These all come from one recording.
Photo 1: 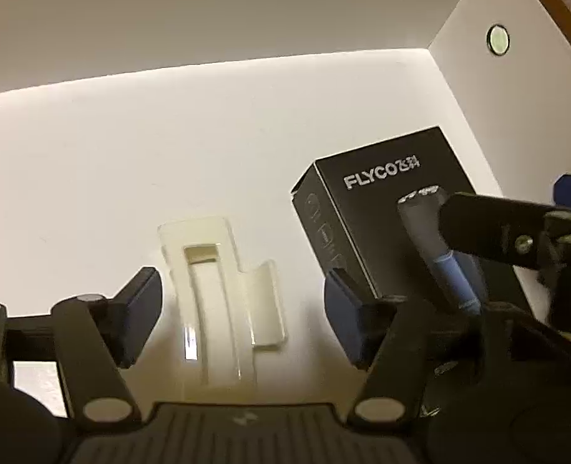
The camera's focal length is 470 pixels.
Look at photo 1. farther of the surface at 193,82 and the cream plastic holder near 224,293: The surface at 193,82
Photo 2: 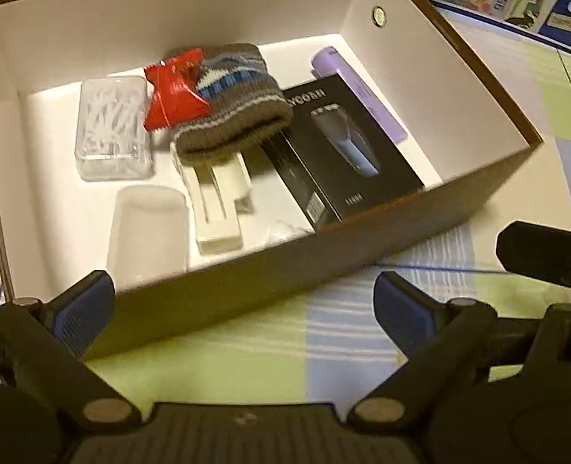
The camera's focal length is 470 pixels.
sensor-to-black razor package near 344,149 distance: 34.0 cm
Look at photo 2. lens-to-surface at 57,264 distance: 30.0 cm
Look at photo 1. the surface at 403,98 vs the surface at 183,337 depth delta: 10.6 cm
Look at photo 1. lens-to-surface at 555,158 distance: 23.9 cm
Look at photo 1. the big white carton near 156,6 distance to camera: 20.6 cm
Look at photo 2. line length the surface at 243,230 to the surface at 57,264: 13.9 cm
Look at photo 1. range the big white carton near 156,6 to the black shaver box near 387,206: 15.0 cm
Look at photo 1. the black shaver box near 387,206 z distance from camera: 20.9 cm
